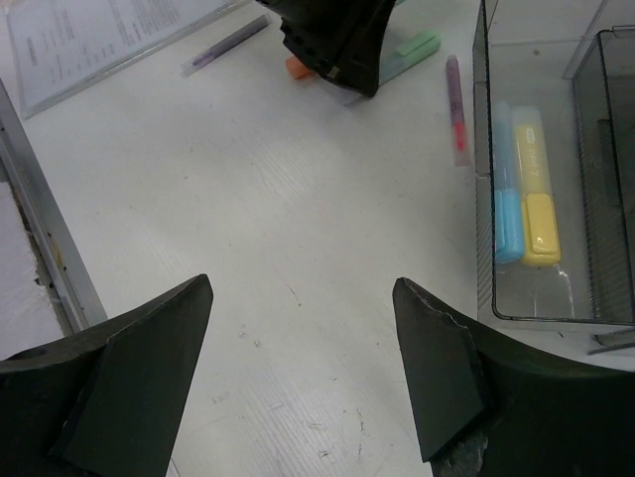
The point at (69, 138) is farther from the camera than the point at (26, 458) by 0.396 m.
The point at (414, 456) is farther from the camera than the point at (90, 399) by 0.205 m.
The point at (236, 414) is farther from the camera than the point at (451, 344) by 0.223 m.
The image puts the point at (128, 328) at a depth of 0.093 m.
